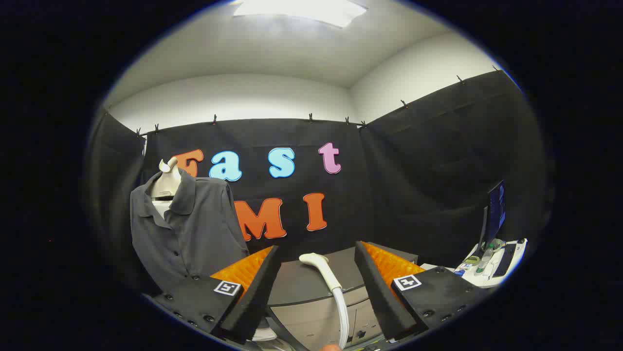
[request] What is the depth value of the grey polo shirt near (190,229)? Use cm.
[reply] 34.4 centimeters
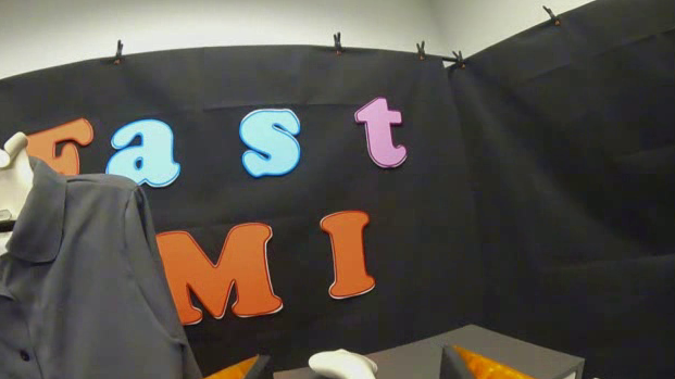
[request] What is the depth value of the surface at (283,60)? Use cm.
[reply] 137.6 centimeters
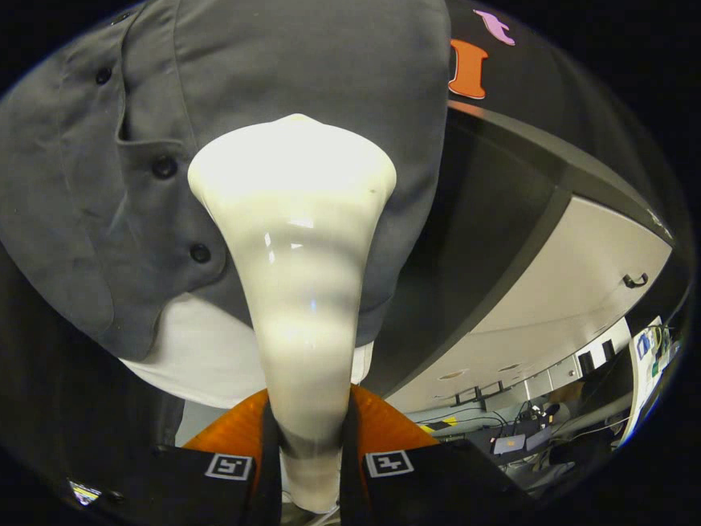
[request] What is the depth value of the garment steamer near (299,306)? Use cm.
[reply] 10.3 centimeters
